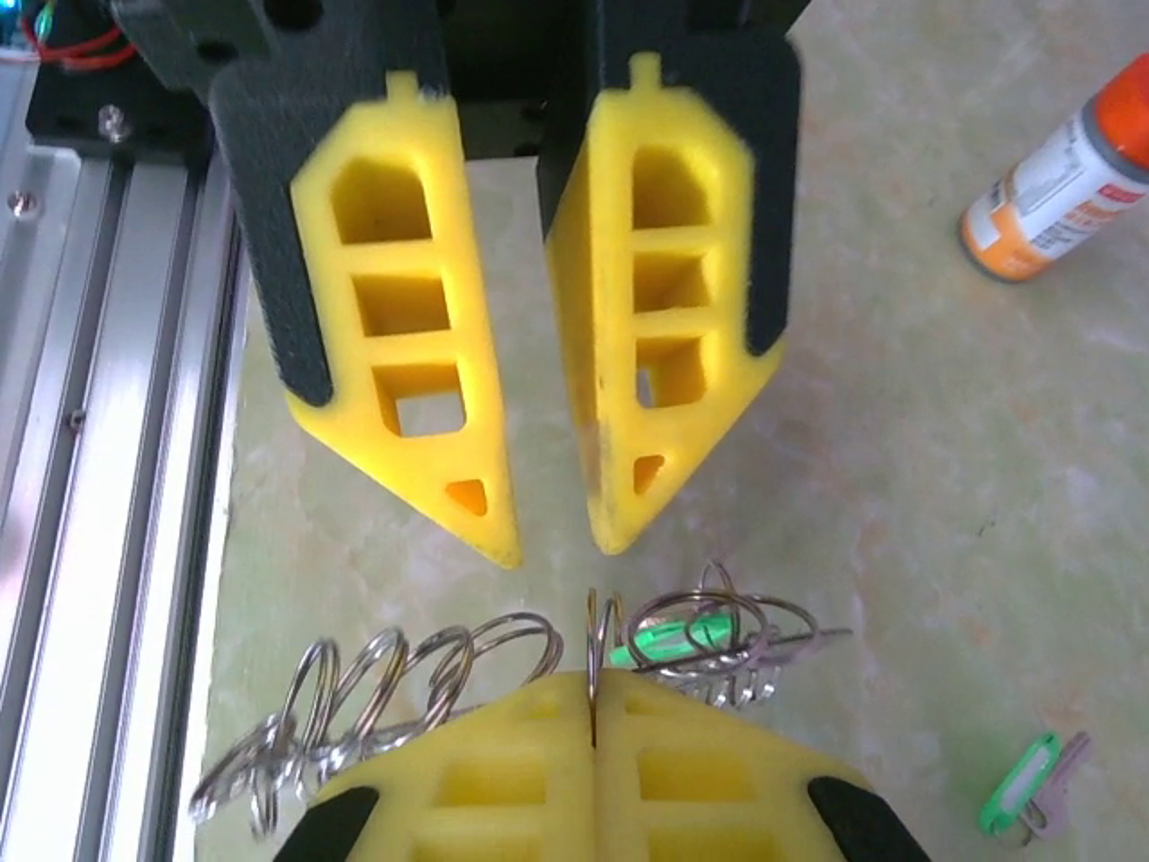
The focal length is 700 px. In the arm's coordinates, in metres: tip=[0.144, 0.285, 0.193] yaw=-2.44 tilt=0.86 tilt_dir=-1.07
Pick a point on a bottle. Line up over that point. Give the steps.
Bottle: pixel (1087, 175)
Spot straight below the gripper: (482, 724)
Error right in the image ≈ 0.261 m
Error up in the image ≈ 0.226 m
Image right, in the arm's axes = (cos(yaw), sin(yaw)) = (cos(-2.44), sin(-2.44)) = (-0.764, -0.645)
Image up, in the arm's axes = (-sin(yaw), cos(yaw)) = (0.645, -0.764)
Move = error right × image right + error up × image up = 0.261 × (-0.764, -0.645) + 0.226 × (0.645, -0.764) = (-0.054, -0.341) m
New position = tip + move = (0.144, 0.285) + (-0.054, -0.341) = (0.090, -0.056) m
Length of the move = √((-0.054)² + (-0.341)²) = 0.345 m
Lined up before the move (within 0.02 m)? 0.345 ≥ 0.02, so no
